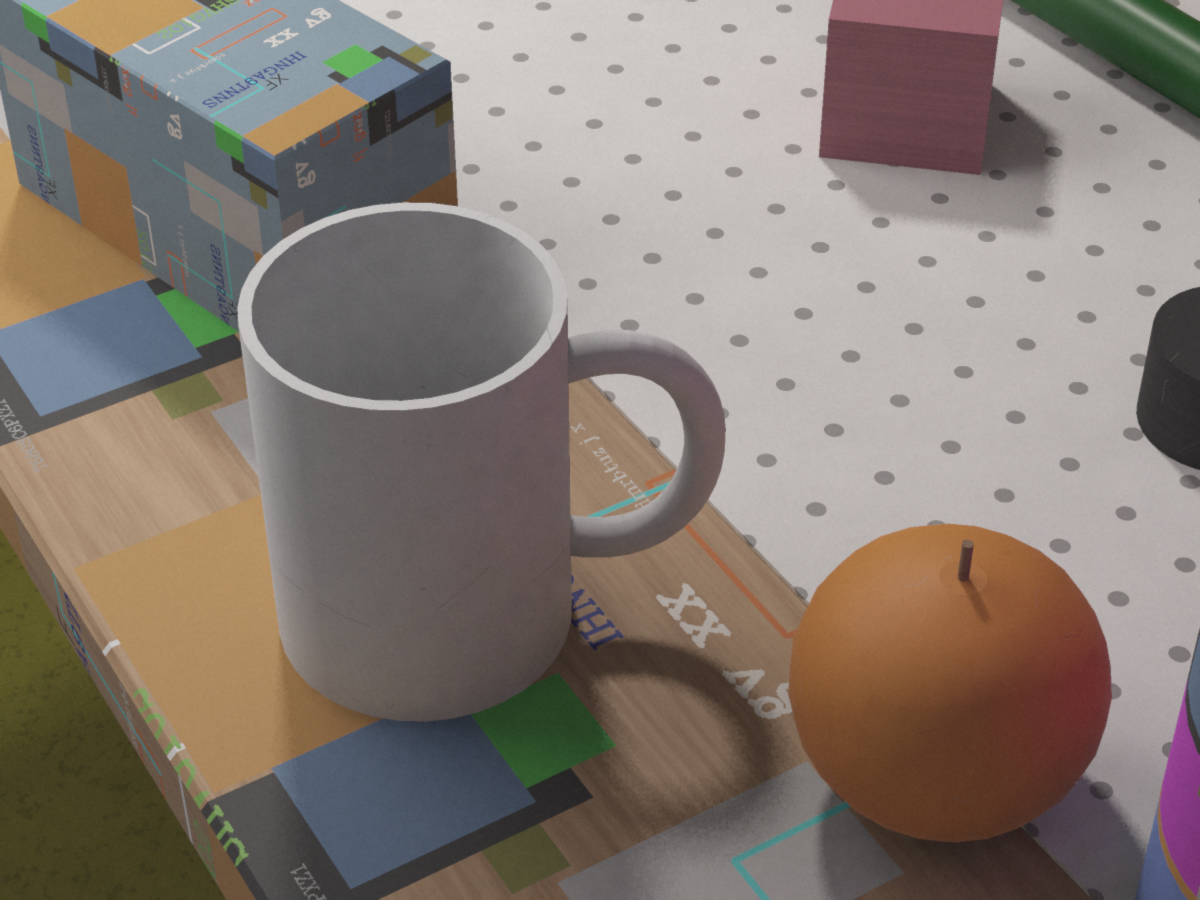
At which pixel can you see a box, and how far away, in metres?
(219,125), 0.630 metres

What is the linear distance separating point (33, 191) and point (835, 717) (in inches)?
13.14

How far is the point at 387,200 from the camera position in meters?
0.66

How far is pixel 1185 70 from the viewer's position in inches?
29.15

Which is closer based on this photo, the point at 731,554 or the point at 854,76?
the point at 731,554

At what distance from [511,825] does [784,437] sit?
0.15m

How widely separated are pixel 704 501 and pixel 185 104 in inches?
7.09

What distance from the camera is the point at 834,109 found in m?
0.73

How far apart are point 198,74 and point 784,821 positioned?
25.6cm

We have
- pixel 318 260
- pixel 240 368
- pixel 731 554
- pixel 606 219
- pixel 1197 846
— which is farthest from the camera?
pixel 606 219

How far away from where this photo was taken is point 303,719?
0.57m

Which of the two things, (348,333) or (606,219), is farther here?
(606,219)

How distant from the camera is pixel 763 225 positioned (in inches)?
28.13

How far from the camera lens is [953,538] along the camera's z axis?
0.53 m

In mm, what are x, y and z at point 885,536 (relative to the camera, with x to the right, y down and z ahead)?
(64, 19, 539)

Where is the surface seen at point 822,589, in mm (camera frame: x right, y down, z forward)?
(49, 31, 534)

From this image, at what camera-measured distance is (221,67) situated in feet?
2.13

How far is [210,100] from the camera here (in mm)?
638
